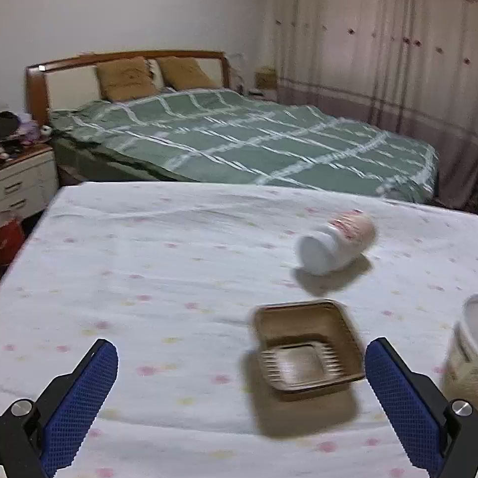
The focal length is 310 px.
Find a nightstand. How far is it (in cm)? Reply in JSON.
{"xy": [12, 186], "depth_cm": 134.0}
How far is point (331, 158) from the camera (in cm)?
115.7
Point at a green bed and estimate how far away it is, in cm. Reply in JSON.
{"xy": [241, 140], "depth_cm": 129.4}
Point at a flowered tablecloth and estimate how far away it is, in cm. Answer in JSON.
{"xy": [149, 290], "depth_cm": 25.3}
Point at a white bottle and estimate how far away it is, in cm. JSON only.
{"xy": [335, 242], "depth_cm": 26.2}
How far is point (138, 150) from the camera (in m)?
1.14
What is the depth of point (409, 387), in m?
0.08
